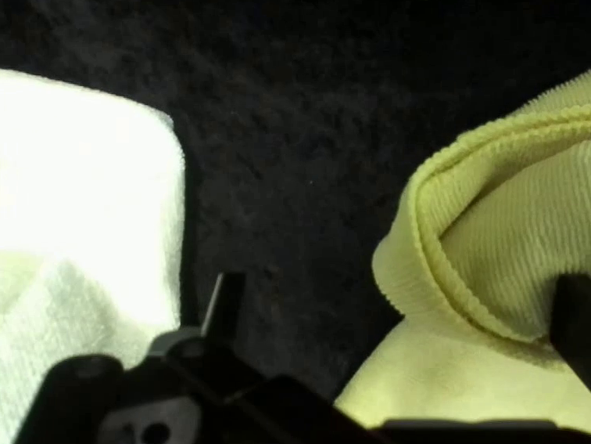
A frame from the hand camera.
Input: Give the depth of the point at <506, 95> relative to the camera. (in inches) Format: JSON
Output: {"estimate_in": 9.0}
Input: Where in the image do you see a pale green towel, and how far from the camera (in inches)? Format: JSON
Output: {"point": [50, 306], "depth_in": 8.2}
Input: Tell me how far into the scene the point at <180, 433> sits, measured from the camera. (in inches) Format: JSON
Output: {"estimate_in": 4.5}
